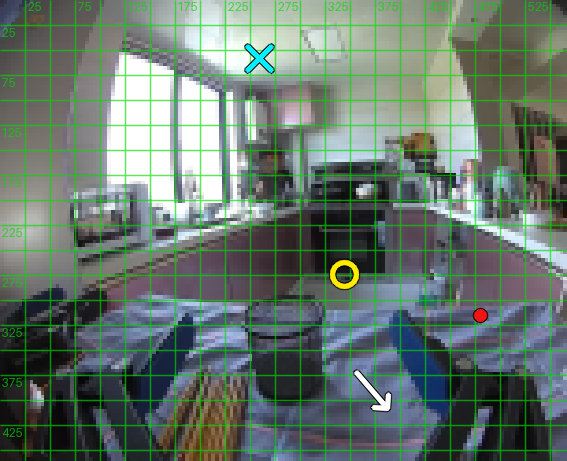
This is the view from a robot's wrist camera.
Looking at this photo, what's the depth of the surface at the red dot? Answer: I'd estimate 0.29 m.
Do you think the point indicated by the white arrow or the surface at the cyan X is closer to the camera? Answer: The point indicated by the white arrow is closest.
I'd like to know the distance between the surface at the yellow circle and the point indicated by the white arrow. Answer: I'd say 2.34 m.
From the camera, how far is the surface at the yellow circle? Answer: 2.44 m or so.
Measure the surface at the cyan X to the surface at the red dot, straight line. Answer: About 2.51 m, straight-line.
